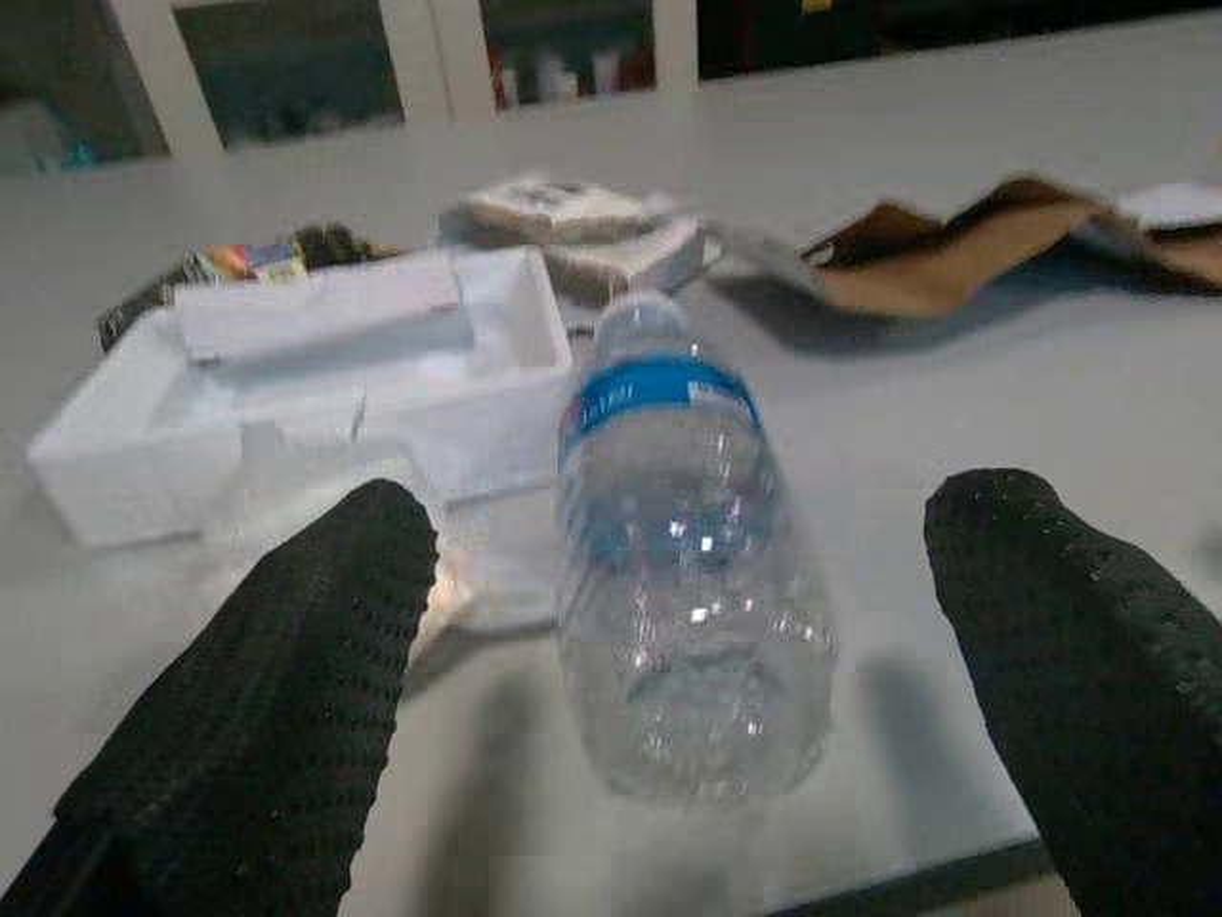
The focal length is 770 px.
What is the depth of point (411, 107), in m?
1.036
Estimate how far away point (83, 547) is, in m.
0.223
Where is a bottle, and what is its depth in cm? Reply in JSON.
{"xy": [678, 556], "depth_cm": 13.4}
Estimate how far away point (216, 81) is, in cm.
97.7
